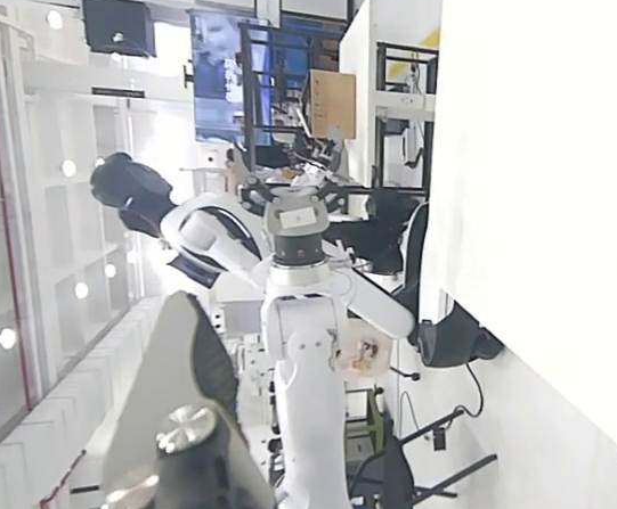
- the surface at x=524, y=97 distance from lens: 45.6 cm
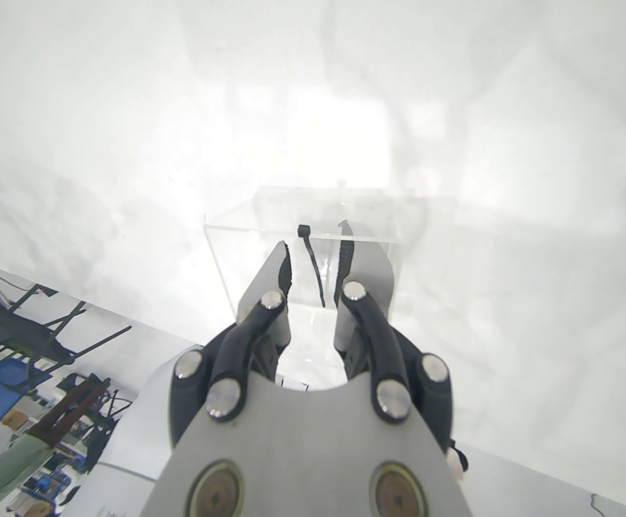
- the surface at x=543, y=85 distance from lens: 8.1 cm
